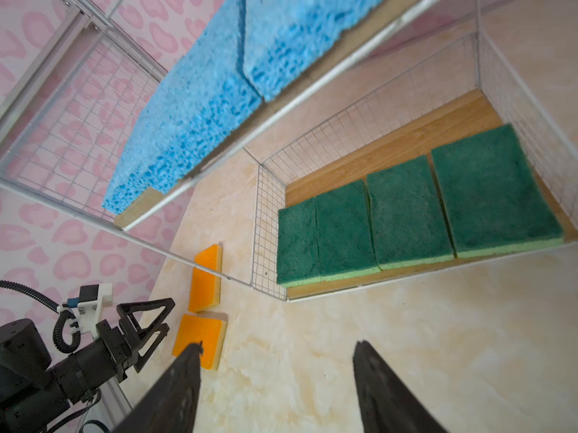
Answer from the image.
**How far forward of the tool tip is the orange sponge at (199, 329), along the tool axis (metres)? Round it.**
About 0.24 metres

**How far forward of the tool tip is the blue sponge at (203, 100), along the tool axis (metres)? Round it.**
About 0.05 metres

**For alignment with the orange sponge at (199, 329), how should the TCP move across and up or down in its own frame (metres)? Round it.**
Left: 0.13 metres, down: 0.28 metres

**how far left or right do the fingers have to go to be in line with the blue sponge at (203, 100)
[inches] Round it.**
Left: 1 inch

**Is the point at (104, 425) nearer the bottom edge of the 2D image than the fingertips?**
Yes

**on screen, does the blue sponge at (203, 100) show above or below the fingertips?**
Above

